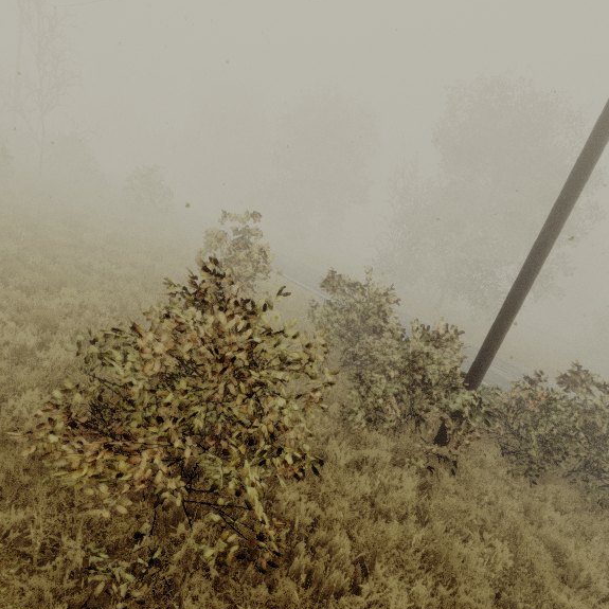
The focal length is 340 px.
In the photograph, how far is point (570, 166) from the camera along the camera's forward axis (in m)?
21.2

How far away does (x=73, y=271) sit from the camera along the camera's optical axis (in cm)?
882

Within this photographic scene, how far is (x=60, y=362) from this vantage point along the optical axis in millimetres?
5259

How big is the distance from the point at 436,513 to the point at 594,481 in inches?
187

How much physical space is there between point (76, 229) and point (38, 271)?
5922 mm

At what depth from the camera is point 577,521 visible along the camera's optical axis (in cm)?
608

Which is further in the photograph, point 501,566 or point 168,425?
point 501,566

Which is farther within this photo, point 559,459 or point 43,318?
point 559,459

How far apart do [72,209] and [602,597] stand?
70.4 feet

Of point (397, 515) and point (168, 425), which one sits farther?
point (397, 515)

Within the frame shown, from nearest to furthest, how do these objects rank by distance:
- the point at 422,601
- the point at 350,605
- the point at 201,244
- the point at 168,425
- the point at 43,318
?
the point at 168,425 < the point at 350,605 < the point at 422,601 < the point at 43,318 < the point at 201,244

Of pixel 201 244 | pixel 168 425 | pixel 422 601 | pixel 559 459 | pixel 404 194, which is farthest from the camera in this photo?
pixel 404 194

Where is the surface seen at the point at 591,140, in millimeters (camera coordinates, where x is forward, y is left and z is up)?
(4938, -4105, 2339)

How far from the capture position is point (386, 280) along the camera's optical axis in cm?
2675

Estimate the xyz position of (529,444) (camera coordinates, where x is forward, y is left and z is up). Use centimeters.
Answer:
(697, -468, -292)

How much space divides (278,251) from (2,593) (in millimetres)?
26790

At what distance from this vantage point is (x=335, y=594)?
3701 mm

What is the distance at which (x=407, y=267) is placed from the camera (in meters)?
26.7

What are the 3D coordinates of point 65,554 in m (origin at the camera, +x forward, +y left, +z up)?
(3.21, 2.33, -2.43)

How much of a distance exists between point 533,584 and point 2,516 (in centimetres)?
626

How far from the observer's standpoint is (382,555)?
3902mm
